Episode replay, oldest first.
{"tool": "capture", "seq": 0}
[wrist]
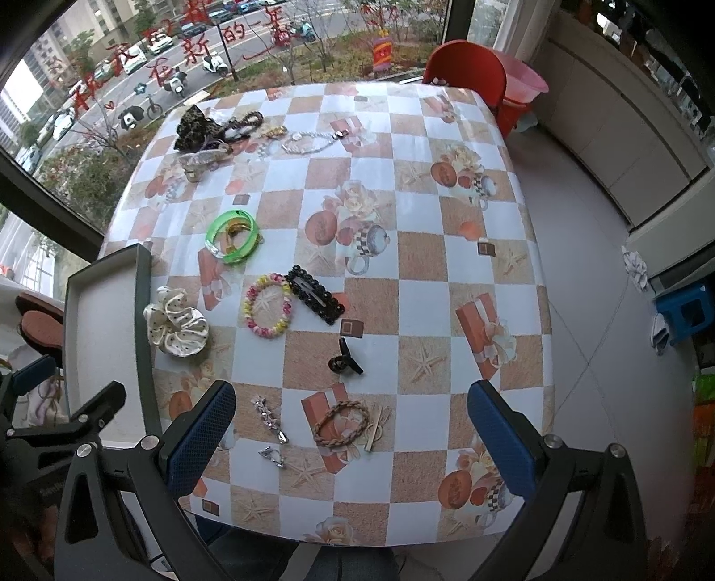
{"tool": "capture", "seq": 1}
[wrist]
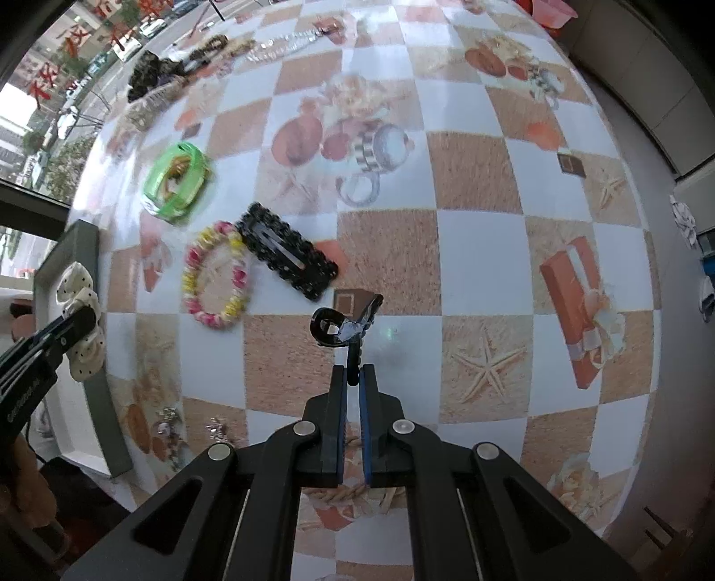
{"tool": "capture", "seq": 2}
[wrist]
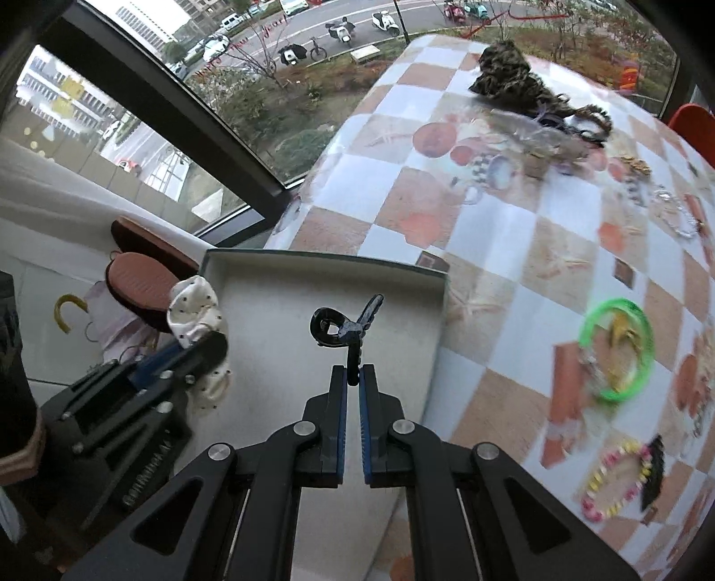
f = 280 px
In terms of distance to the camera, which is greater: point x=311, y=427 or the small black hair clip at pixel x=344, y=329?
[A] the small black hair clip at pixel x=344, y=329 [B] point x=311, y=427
[A]
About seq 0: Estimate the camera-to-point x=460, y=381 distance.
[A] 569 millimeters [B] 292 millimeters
[B]
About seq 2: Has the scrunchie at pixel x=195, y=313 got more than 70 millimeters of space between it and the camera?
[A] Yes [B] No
[A]
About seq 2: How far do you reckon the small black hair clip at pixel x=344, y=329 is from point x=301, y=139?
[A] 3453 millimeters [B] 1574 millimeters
[B]
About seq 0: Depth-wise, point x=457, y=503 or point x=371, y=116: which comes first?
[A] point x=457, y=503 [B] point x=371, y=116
[A]
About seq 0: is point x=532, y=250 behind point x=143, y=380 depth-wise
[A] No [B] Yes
[B]
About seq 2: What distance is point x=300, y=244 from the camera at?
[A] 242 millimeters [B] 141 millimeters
[A]
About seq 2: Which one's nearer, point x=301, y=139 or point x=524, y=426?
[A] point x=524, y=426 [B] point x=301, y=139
[A]
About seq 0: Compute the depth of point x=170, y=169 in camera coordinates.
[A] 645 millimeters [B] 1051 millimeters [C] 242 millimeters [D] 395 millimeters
[D]
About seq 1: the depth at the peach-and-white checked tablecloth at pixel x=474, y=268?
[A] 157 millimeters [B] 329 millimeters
[A]
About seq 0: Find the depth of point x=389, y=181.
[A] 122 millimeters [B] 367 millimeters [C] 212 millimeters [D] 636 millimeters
[B]
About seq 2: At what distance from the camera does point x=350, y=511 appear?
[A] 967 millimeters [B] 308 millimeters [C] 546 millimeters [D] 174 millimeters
[D]
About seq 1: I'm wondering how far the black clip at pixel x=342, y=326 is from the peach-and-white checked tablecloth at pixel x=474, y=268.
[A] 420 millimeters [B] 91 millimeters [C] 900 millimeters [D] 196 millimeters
[B]
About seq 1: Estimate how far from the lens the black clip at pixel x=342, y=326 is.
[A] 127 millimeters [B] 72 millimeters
[A]
